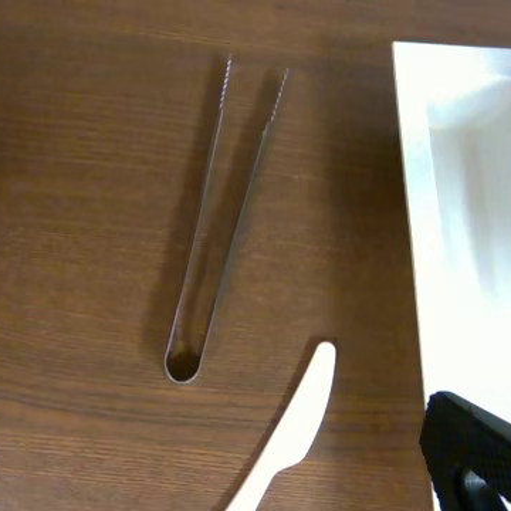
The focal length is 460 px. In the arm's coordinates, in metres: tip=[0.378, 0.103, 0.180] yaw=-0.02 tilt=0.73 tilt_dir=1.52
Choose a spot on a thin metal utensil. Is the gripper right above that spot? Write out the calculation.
Thin metal utensil: at (176, 376)
Spot straight below the gripper: (198, 397)
Gap right in the image ≈ -0.014 m
Gap up in the image ≈ 0.012 m
Image right, in the arm's axes = (cos(yaw), sin(yaw)) = (cos(-0.02), sin(-0.02)) = (1.000, -0.020)
Image up, in the arm's axes = (-sin(yaw), cos(yaw)) = (0.020, 1.000)
Move = gap right · image right + gap up · image up = -0.014 · (1.000, -0.020) + 0.012 · (0.020, 1.000) = (-0.014, 0.012) m
Target = tip + move = (0.378, 0.103) + (-0.014, 0.012) = (0.364, 0.115) m
Length of the move = √((-0.014)² + 0.012²) = 0.018 m
Lined up (within 0.02 m)? 0.018 < 0.02, so yes
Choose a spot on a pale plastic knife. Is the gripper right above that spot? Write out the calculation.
Pale plastic knife: at (290, 440)
Spot straight below the gripper: (198, 397)
Gap right in the image ≈ 0.054 m
Gap up in the image ≈ -0.024 m
Image right, in the arm's axes = (cos(yaw), sin(yaw)) = (cos(-0.02), sin(-0.02)) = (1.000, -0.020)
Image up, in the arm's axes = (-sin(yaw), cos(yaw)) = (0.020, 1.000)
Move = gap right · image right + gap up · image up = 0.054 · (1.000, -0.020) + (-0.024) · (0.020, 1.000) = (0.054, -0.025) m
Target = tip + move = (0.378, 0.103) + (0.054, -0.025) = (0.432, 0.078) m
Length of the move = √(0.054² + (-0.025)²) = 0.060 m
Lined up (within 0.02 m)? 0.060 ≥ 0.02, so no
